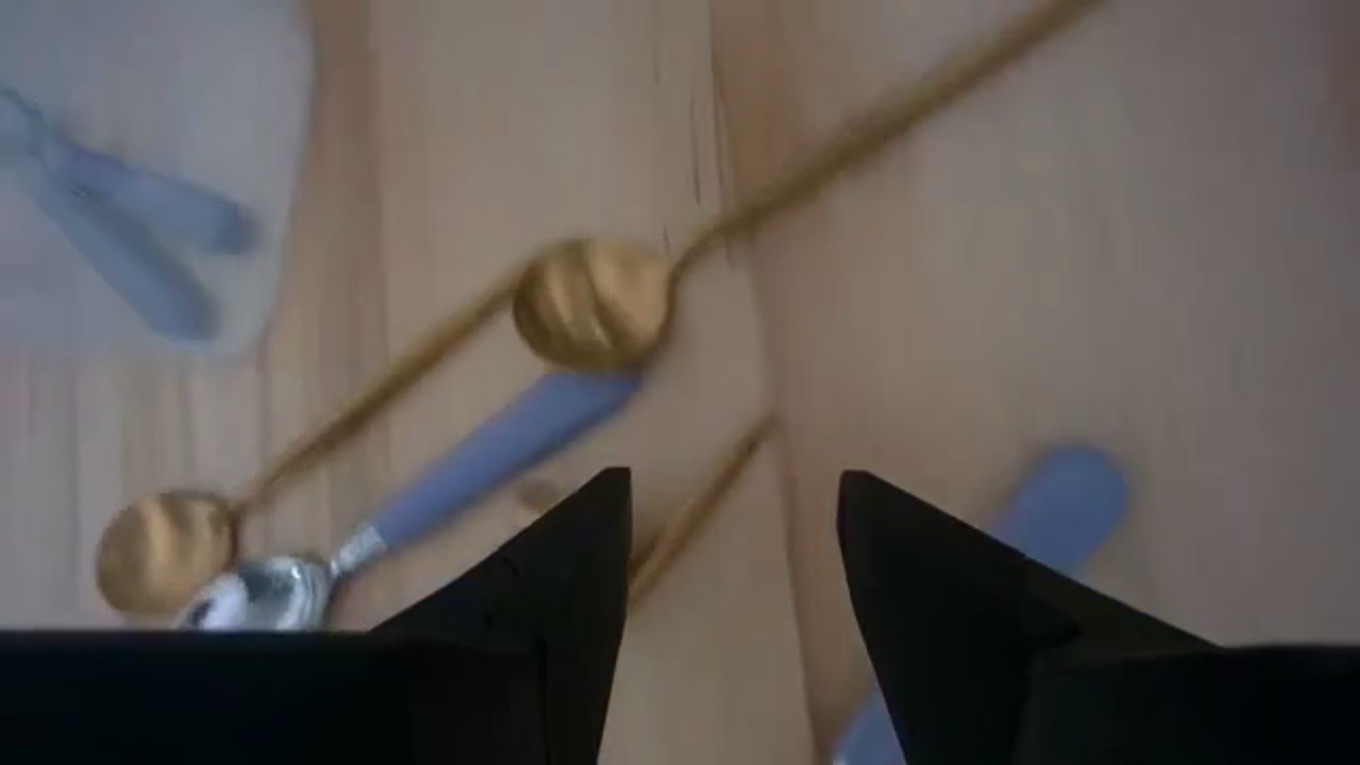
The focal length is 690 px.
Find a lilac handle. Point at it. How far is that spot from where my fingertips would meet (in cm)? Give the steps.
Where the fingertips would meet: pixel (748, 509), depth: about 11.0 cm
Lilac handle: pixel (574, 400), depth: about 18.1 cm
Forward = object depth - fingertip depth = 18.1 - 11.0 = 7.1 cm
Right of the fingertips: about -3.9 cm
Down from the fingertips: about -1.6 cm
Straight-line distance = sqrt(forward^2 + right^2 + down^2) = sqrt(7.1^2 + (-3.9)^2 + (-1.6)^2) = 8.3 cm
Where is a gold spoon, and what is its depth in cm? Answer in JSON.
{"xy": [598, 287], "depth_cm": 17.1}
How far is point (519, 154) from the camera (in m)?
0.200
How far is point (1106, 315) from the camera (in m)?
0.150
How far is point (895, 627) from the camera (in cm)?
8.5
